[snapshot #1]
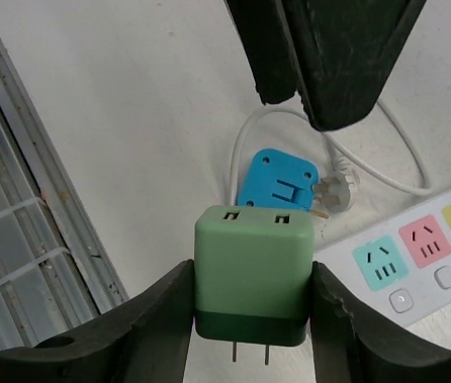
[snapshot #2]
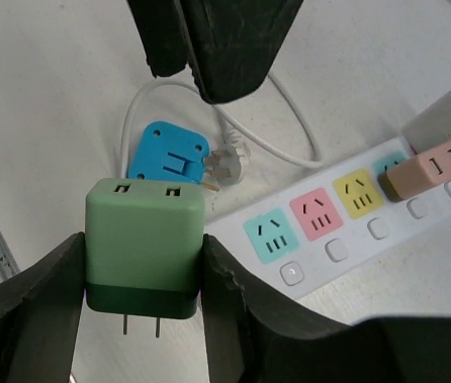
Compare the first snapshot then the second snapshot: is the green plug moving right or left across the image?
left

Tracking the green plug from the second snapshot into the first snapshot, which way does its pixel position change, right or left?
right

